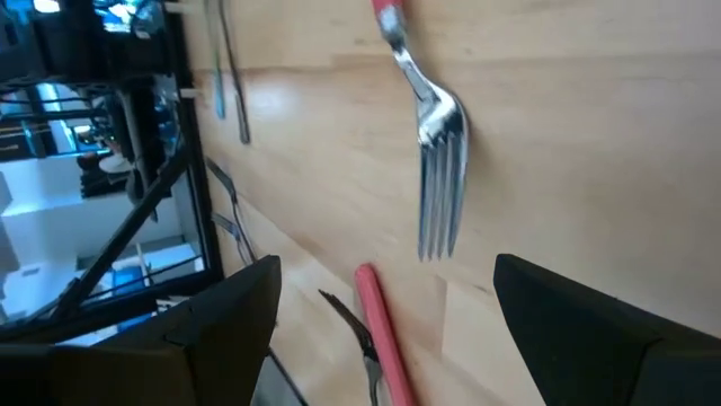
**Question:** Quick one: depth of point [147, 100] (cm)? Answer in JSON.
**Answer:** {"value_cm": 87.0}

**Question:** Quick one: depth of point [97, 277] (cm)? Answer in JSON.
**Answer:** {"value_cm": 51.8}

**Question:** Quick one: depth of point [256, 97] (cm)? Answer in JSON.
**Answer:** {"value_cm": 31.4}

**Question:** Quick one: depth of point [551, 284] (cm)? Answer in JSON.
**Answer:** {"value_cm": 8.3}

